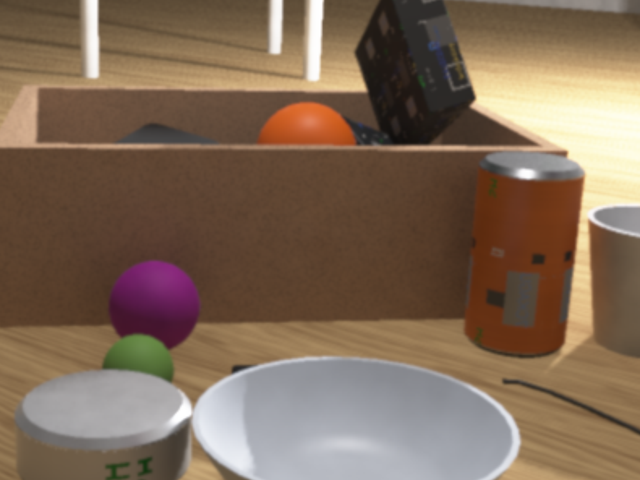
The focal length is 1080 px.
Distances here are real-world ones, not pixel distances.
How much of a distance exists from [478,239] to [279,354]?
0.15 m

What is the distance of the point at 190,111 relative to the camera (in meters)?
0.93

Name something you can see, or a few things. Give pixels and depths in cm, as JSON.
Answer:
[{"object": "ball", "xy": [154, 304], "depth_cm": 63.9}, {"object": "bowl", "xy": [355, 445], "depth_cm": 55.1}]

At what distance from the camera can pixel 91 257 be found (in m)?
0.69

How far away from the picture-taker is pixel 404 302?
744mm

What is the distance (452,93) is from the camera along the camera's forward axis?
0.77 metres

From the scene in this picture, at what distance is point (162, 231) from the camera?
69.9 centimetres

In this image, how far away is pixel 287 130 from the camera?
0.78m

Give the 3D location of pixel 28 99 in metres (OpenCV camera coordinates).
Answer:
(-0.230, -0.110, 0.839)

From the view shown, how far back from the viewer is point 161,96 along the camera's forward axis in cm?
92.0

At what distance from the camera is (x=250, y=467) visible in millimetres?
514

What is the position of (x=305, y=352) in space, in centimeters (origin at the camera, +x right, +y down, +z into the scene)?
(-1.0, 7.1, 68.2)

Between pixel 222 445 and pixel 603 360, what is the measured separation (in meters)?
0.29

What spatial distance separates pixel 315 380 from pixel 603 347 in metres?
0.24
